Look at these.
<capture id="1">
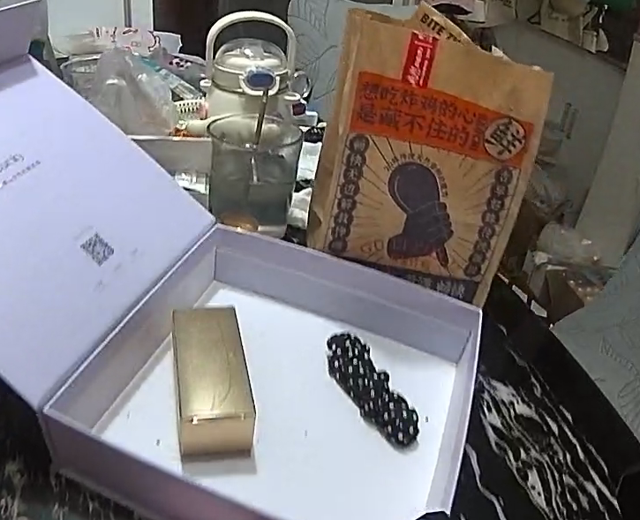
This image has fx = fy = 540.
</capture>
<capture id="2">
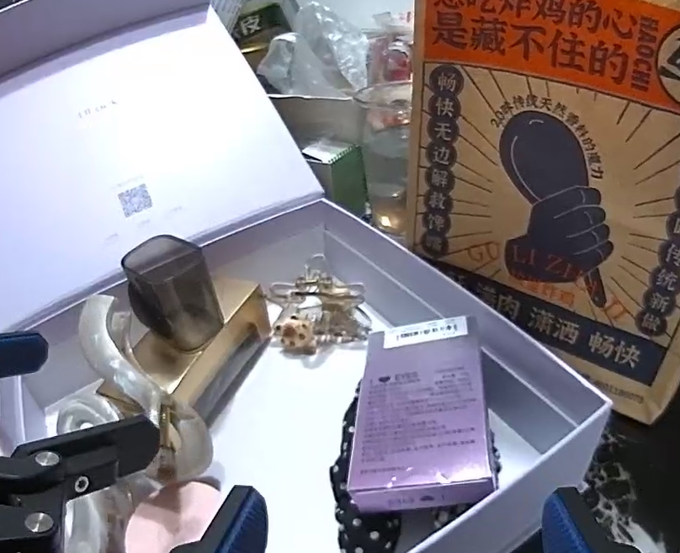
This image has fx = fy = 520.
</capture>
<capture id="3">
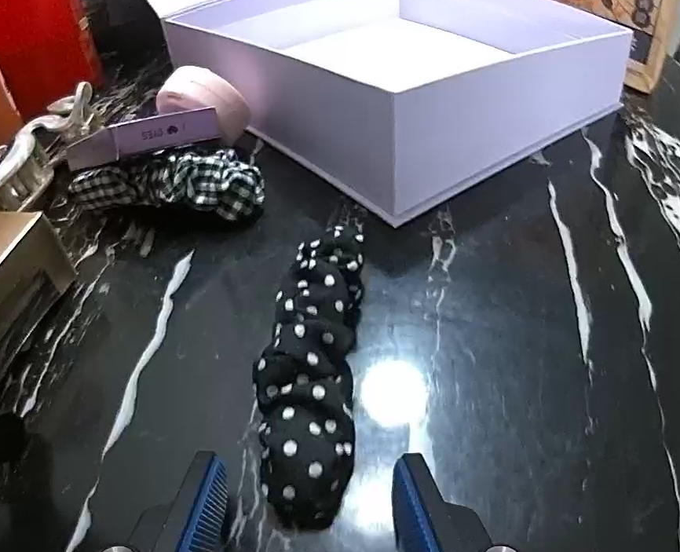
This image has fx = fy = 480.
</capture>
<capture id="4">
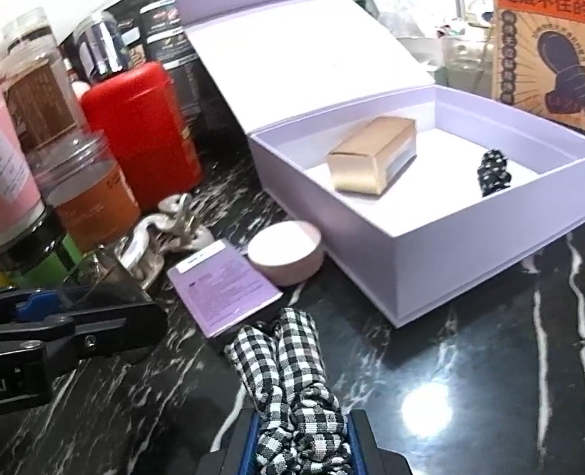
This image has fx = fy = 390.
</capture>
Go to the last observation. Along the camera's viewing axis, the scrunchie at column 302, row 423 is 103 mm out.
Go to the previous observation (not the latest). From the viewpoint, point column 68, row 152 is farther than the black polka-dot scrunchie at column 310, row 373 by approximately 98 mm.
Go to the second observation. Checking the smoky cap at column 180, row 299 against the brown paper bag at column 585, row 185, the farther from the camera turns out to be the smoky cap.
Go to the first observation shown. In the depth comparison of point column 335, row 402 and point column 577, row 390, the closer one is point column 335, row 402.
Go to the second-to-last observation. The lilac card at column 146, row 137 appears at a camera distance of 181 mm.
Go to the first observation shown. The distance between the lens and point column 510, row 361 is 447 mm.
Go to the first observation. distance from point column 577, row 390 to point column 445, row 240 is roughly 181 mm
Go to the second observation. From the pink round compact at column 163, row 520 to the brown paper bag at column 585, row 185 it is 221 mm.
